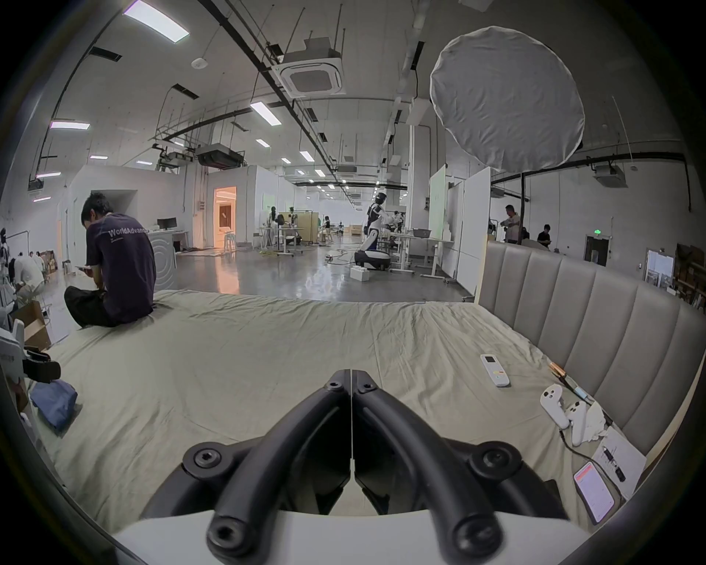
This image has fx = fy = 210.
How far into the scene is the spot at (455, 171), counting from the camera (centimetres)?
Approximately 541.4 cm.

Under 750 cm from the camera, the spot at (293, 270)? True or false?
True.

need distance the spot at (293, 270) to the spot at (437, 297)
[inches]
Approximately 104.2 in.

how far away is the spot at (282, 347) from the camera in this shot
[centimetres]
Approximately 60.5 cm.

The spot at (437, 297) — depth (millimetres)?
Approximately 2656 mm.

